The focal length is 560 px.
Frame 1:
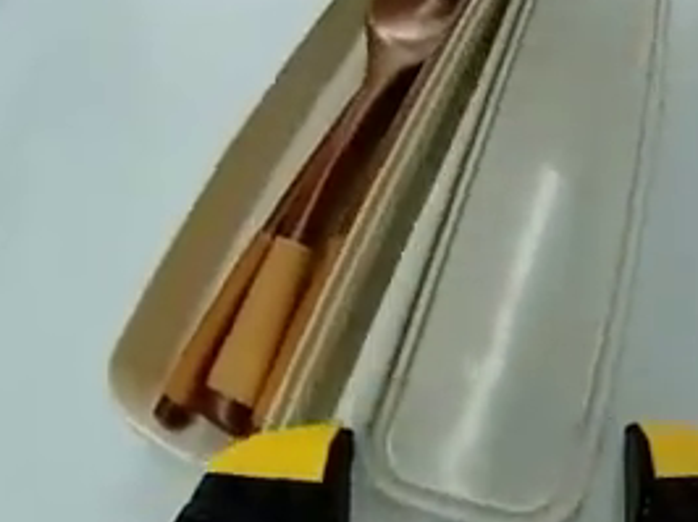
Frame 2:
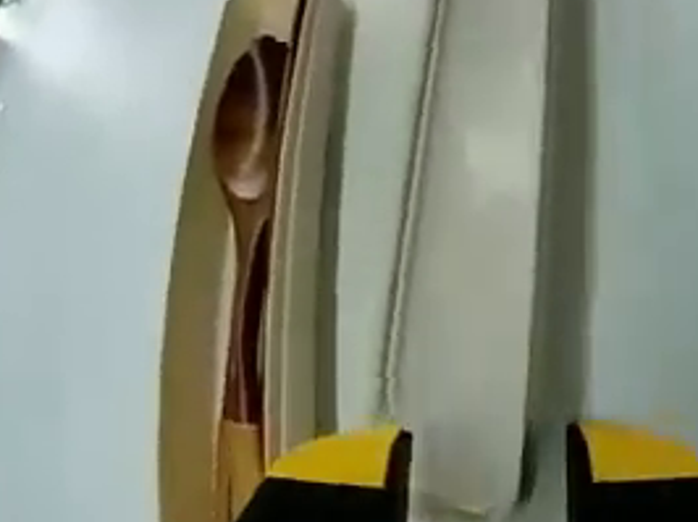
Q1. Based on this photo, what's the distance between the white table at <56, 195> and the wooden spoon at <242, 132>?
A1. approx. 211mm

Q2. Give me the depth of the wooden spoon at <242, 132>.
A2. approx. 186mm

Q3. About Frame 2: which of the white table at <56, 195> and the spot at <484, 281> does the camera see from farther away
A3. the white table at <56, 195>

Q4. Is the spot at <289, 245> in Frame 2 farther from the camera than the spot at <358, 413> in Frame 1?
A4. yep

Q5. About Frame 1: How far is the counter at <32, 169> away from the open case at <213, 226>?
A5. approx. 129mm

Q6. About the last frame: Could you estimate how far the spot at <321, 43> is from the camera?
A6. approx. 189mm

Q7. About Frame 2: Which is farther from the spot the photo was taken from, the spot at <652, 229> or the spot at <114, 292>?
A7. the spot at <114, 292>

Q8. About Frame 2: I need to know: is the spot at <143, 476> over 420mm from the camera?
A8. nope

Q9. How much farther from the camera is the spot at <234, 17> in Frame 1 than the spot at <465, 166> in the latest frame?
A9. 72mm

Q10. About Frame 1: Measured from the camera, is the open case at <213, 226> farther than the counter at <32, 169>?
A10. nope

